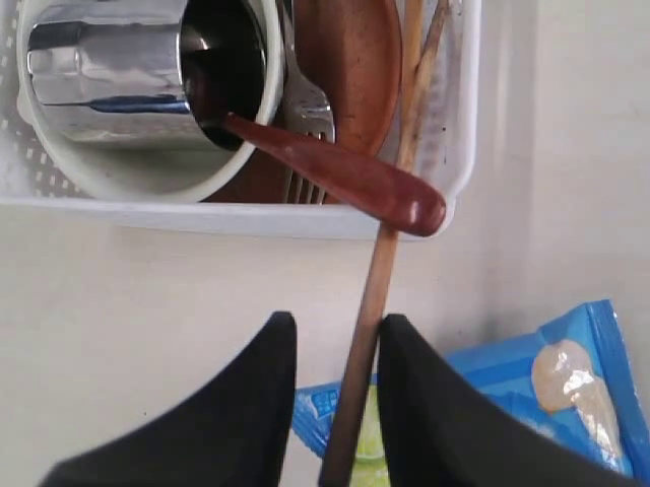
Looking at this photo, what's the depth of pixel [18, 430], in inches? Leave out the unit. 11.1
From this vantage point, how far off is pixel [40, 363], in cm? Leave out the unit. 28.9
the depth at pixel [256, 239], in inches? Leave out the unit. 10.5
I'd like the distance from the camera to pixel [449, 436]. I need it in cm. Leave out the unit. 6.7
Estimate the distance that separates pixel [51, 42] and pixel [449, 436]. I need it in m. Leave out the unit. 0.212
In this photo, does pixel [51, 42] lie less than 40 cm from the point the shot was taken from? yes
